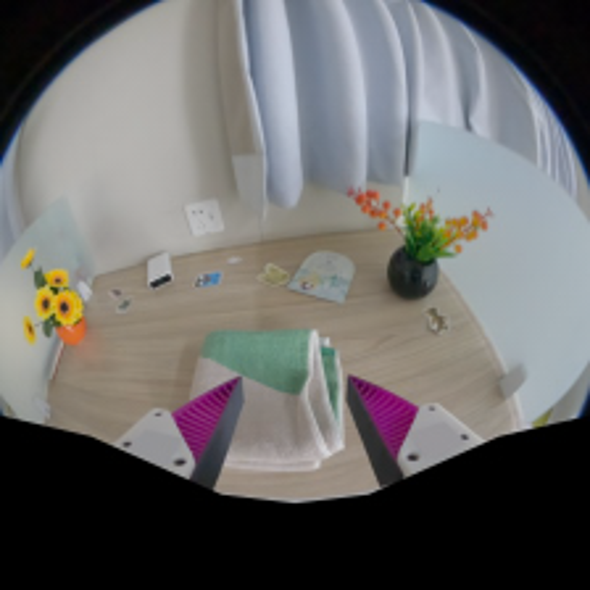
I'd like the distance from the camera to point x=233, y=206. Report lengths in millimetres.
510

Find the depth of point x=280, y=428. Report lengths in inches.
9.7

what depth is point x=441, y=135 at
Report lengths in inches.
11.6

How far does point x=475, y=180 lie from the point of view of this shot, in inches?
10.3

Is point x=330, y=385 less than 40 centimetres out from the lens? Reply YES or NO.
YES

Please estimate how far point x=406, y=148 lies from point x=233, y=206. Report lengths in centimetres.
43.0

